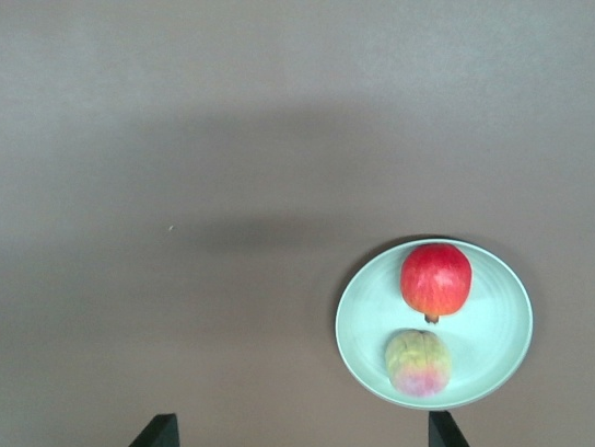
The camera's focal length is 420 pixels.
**Question:** In photo terms, if a rope tied to the plate located at (x=486, y=336) is pulled leftwards, does the plate located at (x=486, y=336) move toward the centre or away from the centre? Return JSON.
**Answer:** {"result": "toward the centre"}

**Question:** After a quarter turn to the left, which edge would the red pomegranate be closer to, the bottom or top? Return JSON.
**Answer:** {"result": "top"}

